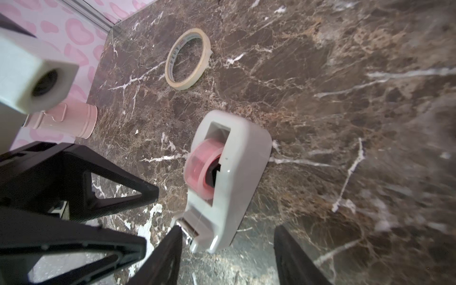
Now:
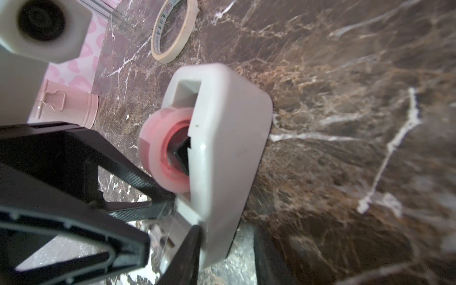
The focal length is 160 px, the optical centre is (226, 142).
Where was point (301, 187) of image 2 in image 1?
[297, 196]
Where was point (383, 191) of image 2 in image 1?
[345, 198]
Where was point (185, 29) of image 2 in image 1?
[201, 66]
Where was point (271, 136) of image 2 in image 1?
[275, 160]
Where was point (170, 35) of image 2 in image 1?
[184, 66]
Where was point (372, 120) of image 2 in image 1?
[339, 154]
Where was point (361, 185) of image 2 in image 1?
[333, 195]
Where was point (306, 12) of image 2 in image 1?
[298, 76]
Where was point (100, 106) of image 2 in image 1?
[100, 118]
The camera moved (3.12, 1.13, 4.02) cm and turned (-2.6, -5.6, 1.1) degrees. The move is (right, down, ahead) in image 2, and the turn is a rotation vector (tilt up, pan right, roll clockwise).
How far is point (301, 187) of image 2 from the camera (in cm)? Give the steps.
In image 1: (297, 196)
Lens distortion: small
Corrected for the turn = (297, 196) rotated by (2.6, 5.6, -1.1) degrees = (316, 189)
Shift in x = 316 − 301 = 15 px
Pixels from centre = 316 − 226 = 90 px
Depth = (focal length × move right − pixels from centre × move ahead) / shift = (160 × 3.12 − 90 × 4.02) / 15 = (499.2 − 361.8) / 15 = 137.4 / 15 = 9.2 cm
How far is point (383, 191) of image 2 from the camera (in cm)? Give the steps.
In image 1: (345, 198)
Lens distortion: small
Corrected for the turn = (345, 198) rotated by (2.6, 5.6, -1.1) degrees = (370, 192)
Shift in x = 370 − 383 = -13 px
Pixels from centre = 370 − 226 = 144 px
Depth = (focal length × move right − pixels from centre × move ahead) / shift = (160 × 3.12 − 144 × 4.02) / (-13) = (499.2 − 578.88) / (-13) = -79.68 / (-13) = 6.1 cm
